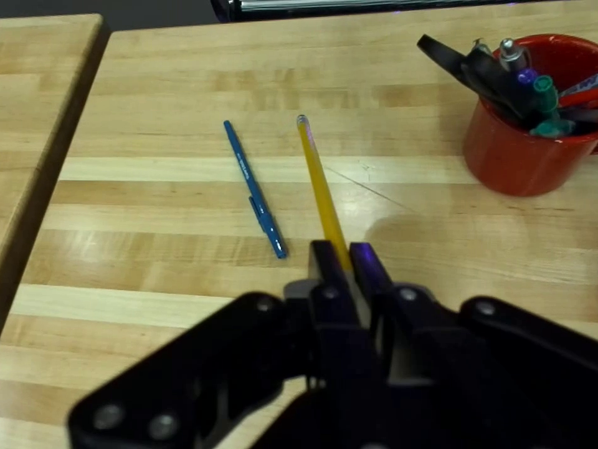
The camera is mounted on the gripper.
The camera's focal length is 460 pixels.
depth order the blue pen at <253, 188> vs the red mug at <511, 163> - farther: The blue pen
the spot at pixel <110, 311> to the red mug at <511, 163> dist: 0.32 meters
depth at the spot at pixel <156, 200>: 0.40 meters
